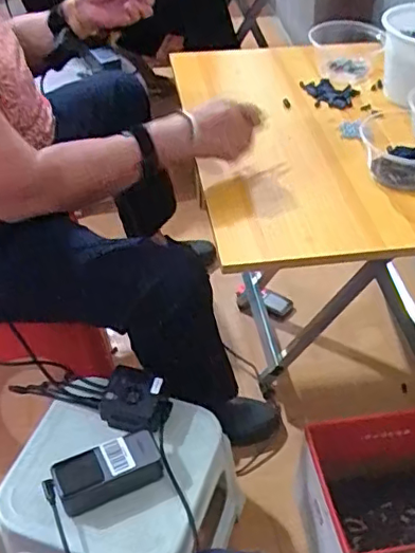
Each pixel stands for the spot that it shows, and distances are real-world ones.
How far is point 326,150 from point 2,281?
20.90 inches

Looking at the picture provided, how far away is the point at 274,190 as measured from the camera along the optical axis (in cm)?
93.5

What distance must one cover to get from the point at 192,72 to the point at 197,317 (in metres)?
0.55

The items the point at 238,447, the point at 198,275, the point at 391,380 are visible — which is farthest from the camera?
the point at 391,380

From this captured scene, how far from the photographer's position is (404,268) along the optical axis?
4.505 feet

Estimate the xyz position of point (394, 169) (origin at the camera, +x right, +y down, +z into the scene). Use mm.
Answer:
(261, -148, 845)

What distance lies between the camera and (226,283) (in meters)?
1.41

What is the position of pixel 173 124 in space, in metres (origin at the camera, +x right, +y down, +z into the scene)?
(-0.046, -0.203, 0.822)

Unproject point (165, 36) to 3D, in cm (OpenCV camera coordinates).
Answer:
(-12.5, -72.2, 187.4)

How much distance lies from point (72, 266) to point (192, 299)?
0.614ft

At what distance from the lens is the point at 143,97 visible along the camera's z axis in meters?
1.62

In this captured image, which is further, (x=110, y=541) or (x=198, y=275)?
(x=198, y=275)

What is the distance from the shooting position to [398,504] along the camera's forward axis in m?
0.99

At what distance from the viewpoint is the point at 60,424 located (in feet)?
2.75

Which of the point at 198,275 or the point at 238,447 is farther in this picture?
the point at 238,447

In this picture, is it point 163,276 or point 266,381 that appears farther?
point 266,381

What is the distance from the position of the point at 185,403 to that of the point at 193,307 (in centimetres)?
16.1

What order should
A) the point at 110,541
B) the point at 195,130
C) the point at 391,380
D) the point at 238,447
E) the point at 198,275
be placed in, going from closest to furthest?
the point at 110,541, the point at 195,130, the point at 198,275, the point at 238,447, the point at 391,380

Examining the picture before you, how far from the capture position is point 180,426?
83.1 cm

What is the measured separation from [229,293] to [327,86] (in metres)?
0.53

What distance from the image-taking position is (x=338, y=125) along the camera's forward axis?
0.97m

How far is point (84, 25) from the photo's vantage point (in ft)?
3.26

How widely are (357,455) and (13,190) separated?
662 millimetres
